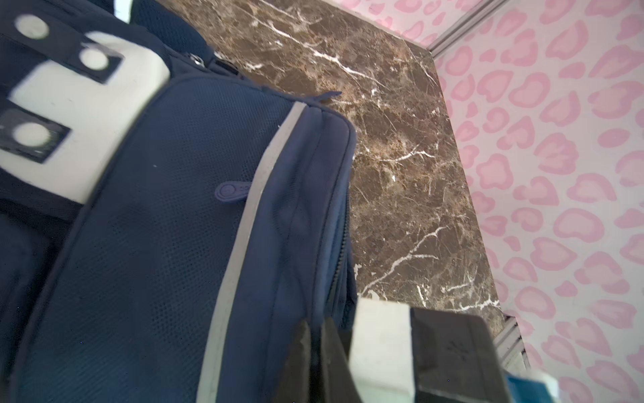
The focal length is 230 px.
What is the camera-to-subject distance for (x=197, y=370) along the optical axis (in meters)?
0.098

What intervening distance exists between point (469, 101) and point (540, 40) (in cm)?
16.4

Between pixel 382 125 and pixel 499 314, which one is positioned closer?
pixel 382 125

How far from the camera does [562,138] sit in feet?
1.627

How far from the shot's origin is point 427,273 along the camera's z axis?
43.6 centimetres

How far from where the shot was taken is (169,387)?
0.097 metres

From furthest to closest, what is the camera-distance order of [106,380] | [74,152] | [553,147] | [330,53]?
1. [553,147]
2. [330,53]
3. [74,152]
4. [106,380]

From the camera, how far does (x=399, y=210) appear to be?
430mm

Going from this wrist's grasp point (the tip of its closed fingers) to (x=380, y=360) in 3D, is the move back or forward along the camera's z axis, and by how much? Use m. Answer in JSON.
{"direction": "back", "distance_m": 0.022}

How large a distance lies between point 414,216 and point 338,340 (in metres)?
0.418

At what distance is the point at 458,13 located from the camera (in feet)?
1.921

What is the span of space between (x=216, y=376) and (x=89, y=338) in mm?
59

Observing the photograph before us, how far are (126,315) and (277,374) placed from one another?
0.240 ft

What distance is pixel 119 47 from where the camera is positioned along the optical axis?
156 mm

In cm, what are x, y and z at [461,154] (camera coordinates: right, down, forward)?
(43.6, -12.8, 66.2)

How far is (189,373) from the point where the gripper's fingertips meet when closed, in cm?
5.7

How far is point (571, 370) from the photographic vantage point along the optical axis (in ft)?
1.681

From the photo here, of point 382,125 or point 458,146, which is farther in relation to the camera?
point 458,146

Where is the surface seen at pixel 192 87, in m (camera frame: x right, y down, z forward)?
(-0.082, -0.072, 0.152)

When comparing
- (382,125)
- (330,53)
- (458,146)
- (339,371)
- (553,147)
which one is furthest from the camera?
(458,146)

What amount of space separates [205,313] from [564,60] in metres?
0.776

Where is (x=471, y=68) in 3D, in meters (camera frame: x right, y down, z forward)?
(0.439, -0.344, 0.623)

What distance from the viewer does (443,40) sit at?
64.1 cm

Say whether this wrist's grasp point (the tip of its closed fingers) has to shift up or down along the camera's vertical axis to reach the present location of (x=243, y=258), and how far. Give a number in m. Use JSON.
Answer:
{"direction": "up", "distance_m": 0.025}

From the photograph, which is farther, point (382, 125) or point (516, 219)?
point (516, 219)

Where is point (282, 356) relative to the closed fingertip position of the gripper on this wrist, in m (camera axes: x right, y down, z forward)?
(-0.012, 0.010, 0.001)
